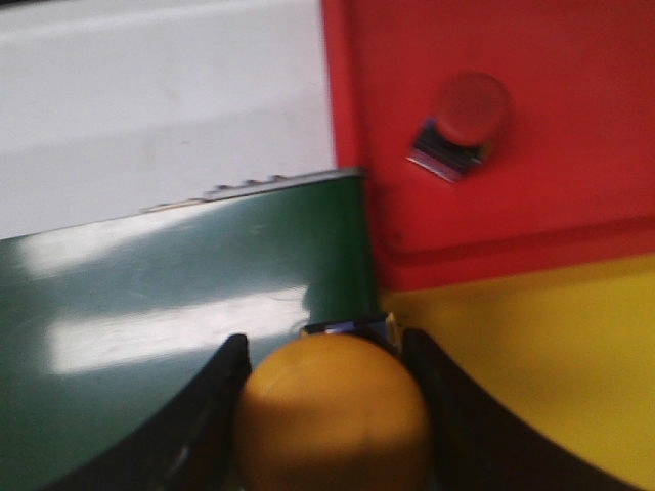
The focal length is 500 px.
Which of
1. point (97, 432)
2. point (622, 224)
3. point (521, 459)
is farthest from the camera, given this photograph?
point (622, 224)

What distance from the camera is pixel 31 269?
25.4 centimetres

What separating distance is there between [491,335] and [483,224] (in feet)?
0.222

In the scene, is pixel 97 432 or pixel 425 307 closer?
pixel 97 432

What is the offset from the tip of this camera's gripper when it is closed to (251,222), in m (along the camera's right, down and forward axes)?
(-0.040, -0.038, 0.137)

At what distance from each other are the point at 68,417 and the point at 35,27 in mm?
266

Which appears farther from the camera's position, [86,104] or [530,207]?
[86,104]

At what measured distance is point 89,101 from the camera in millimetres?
339

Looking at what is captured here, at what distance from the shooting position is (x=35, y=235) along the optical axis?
25.7 cm

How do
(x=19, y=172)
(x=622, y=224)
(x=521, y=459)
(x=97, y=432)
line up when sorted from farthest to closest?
1. (x=19, y=172)
2. (x=622, y=224)
3. (x=97, y=432)
4. (x=521, y=459)

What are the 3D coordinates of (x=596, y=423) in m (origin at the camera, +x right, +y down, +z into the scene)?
(0.157, 0.110, 0.294)

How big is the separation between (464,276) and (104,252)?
0.190 metres

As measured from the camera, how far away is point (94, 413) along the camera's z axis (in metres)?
0.243

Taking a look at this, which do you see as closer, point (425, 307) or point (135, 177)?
point (425, 307)

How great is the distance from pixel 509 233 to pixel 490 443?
10.32 inches

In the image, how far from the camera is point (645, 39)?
332mm

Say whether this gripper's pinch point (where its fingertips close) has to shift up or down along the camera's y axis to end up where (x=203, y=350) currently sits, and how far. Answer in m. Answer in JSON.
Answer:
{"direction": "down", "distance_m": 0.025}

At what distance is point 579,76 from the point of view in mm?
330

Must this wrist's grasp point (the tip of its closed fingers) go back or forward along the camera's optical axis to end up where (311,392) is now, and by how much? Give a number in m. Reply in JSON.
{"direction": "back", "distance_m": 0.028}

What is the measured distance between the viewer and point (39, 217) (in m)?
0.327

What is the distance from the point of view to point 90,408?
244mm

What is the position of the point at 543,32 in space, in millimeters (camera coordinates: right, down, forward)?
(145, -133, 337)

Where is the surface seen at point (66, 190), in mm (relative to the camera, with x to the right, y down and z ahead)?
(-167, -28, 330)

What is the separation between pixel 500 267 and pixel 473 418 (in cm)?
21.8

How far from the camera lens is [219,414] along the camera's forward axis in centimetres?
8.3

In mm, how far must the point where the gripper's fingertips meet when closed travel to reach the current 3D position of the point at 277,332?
132

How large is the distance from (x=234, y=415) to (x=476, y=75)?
0.716 ft
